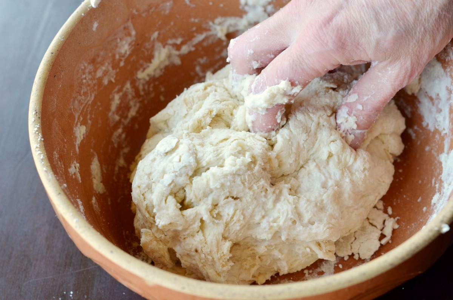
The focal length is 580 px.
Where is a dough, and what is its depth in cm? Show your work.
Location: (256, 180)
Opposite edges: (133, 208), (401, 146)
Size in the image = sqrt((401 - 133)**2 + (208 - 146)**2) = 275 px
Real size ~ 17.5 cm
Distance = focal length * real size / size in the image = 580 * 17.5 / 275 = 36.9 cm
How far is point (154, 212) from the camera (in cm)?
35.3
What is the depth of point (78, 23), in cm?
37.6
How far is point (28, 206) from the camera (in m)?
0.408
